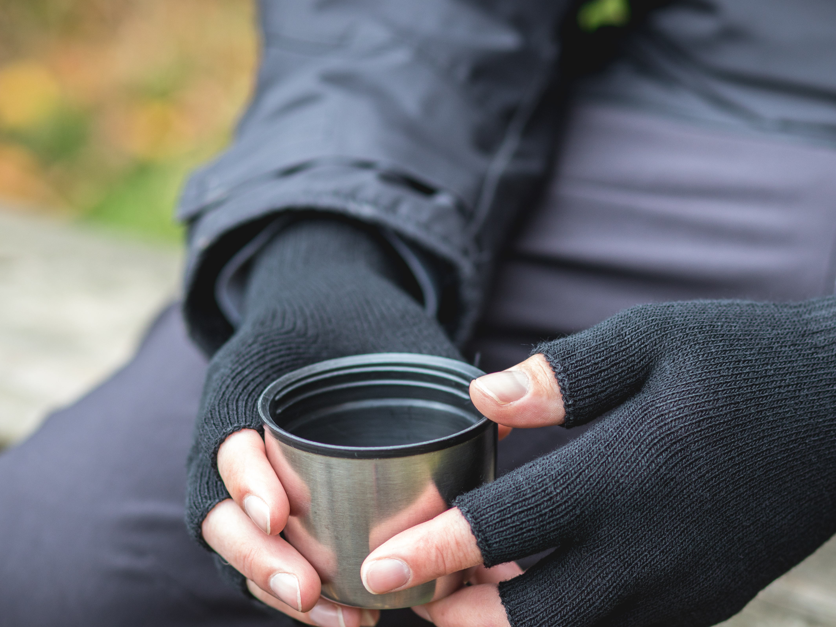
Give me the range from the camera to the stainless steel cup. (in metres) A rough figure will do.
0.47 m

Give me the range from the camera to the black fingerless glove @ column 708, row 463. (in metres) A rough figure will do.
0.48 m

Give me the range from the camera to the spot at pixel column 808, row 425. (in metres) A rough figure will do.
0.50 m

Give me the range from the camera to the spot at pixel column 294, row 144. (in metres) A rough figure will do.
0.62 m

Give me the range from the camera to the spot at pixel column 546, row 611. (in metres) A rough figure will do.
0.48 m

